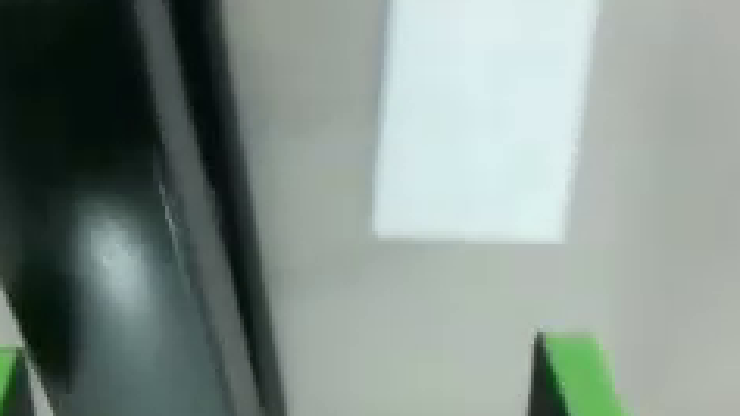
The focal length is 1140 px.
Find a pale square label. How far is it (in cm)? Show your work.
Location: (485, 101)
Edge pixels: (379, 99), (581, 114)
Span in pixels = sqrt((581 - 379)^2 + (114 - 99)^2) = 203 px
Real span ≈ 3.6 cm
Depth = focal length * real span / span in pixels = 1140 * 3.6 / 203 = 20.2 cm
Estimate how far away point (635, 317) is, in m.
0.208
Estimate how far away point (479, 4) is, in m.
0.190
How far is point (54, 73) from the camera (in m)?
0.133
